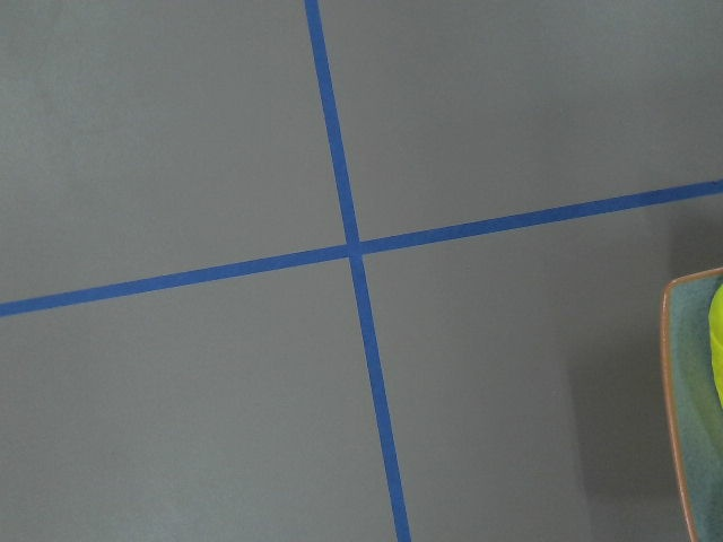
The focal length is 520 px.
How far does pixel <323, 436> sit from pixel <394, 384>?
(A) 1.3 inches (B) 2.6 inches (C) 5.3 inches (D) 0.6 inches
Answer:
(B) 2.6 inches
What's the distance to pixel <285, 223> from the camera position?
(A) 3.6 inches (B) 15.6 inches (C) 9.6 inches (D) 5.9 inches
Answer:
(B) 15.6 inches
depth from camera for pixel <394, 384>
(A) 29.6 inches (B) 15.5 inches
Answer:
(B) 15.5 inches
